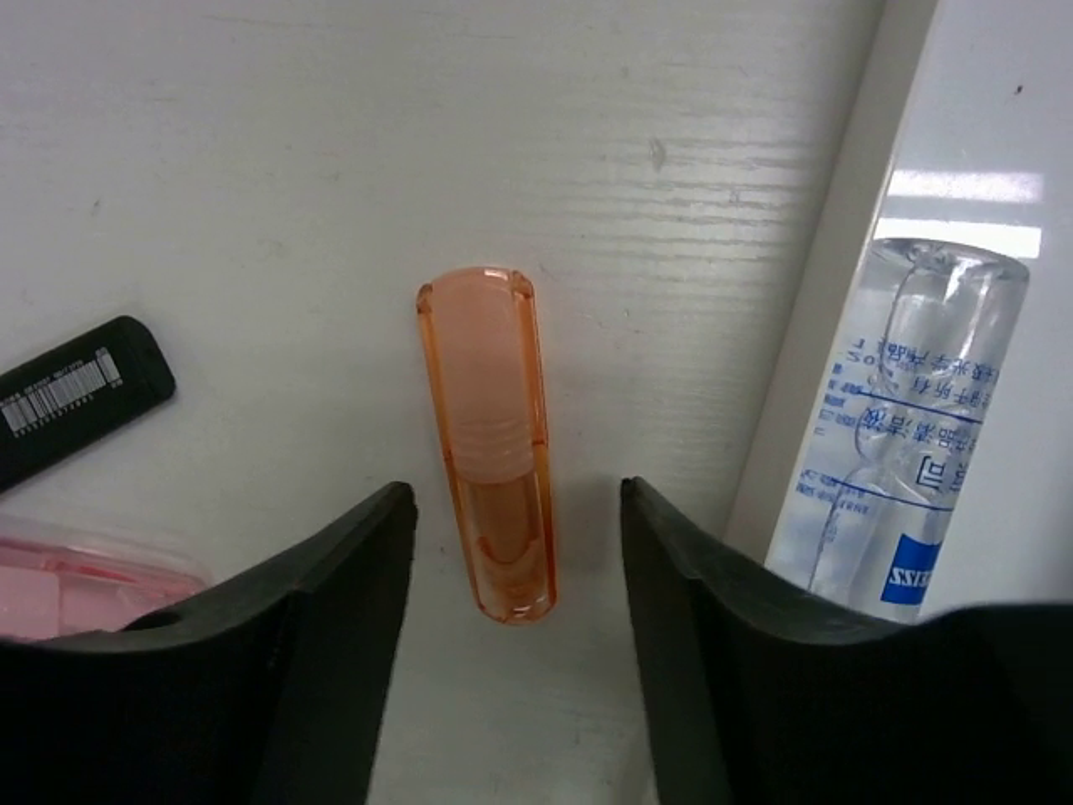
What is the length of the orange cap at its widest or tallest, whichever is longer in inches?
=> 3.3
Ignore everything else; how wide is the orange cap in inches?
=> 1.0
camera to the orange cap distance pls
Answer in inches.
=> 5.9
